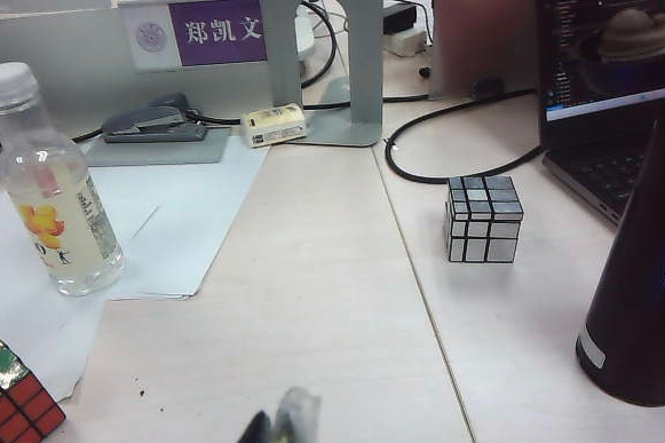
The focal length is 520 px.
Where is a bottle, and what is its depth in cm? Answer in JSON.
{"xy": [48, 188], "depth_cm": 41.4}
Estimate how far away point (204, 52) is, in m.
0.676
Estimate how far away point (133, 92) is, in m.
0.705
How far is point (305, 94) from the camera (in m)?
0.795
